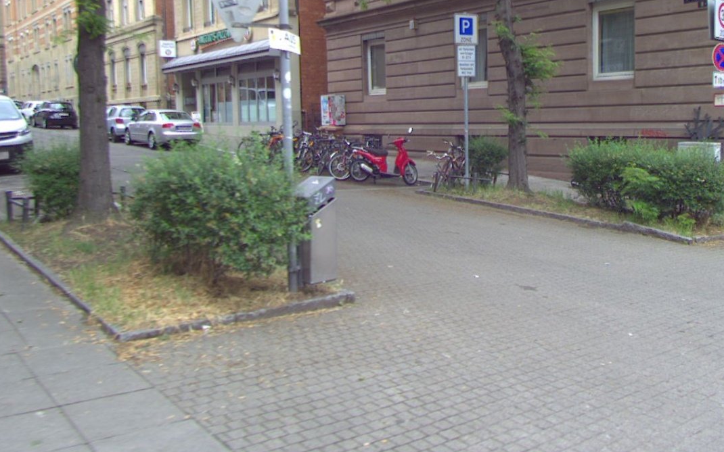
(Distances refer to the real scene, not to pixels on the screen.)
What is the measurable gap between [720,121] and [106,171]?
1156 centimetres

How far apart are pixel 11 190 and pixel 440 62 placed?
13070 mm

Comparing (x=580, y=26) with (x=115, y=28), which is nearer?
(x=115, y=28)

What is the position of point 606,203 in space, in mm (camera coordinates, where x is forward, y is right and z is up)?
(11696, 4333, 372)

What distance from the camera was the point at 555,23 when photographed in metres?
16.0

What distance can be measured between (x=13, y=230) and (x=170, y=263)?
3.28m

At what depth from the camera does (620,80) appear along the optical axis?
1489cm

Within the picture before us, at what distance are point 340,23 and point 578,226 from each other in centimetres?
1470

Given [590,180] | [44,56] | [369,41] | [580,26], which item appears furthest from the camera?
[44,56]

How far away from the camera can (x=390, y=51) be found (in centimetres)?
2110

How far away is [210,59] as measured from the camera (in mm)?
30112

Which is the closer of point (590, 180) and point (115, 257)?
point (115, 257)

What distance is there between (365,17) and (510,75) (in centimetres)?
1010

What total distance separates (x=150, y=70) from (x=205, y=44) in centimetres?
768

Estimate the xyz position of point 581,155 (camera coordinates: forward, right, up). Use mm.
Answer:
(11803, 3941, 1215)

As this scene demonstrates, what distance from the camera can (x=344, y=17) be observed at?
22.5 metres

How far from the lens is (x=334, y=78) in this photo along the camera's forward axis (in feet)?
77.7

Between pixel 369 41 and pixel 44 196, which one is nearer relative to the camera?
pixel 44 196

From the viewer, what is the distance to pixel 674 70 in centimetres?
1380

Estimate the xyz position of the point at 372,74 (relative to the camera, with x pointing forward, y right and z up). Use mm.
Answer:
(22472, 365, 4952)

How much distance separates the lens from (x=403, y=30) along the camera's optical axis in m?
20.5

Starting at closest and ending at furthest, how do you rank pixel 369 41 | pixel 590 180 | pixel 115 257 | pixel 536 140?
pixel 115 257 < pixel 590 180 < pixel 536 140 < pixel 369 41

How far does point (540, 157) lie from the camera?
16.8m
